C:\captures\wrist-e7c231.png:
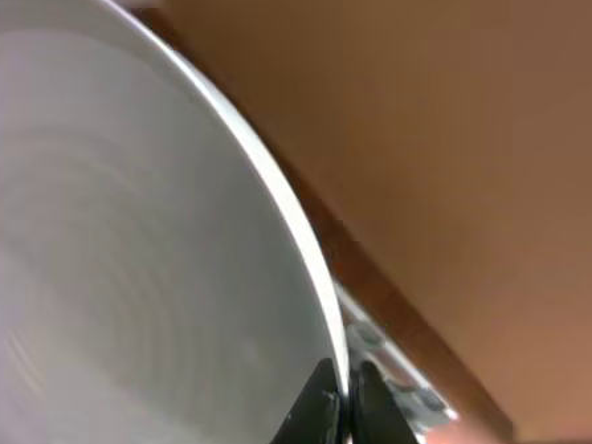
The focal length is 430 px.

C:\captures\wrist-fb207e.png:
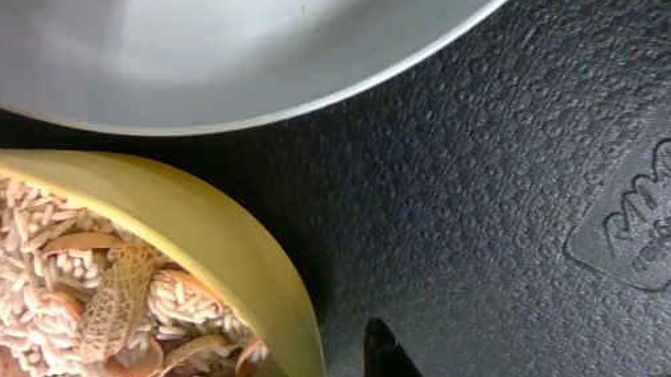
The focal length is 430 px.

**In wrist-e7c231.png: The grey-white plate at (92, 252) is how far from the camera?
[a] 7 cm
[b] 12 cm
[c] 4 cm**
b

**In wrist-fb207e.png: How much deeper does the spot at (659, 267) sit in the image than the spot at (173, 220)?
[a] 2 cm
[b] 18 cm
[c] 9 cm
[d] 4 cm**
a

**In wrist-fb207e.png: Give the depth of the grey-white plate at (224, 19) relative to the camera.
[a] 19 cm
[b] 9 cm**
b

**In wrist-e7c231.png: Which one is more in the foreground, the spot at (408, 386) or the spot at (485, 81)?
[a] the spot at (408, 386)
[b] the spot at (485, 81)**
b

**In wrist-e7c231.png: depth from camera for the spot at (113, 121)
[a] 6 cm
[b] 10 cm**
b

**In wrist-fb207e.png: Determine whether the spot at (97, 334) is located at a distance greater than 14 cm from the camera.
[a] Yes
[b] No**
b

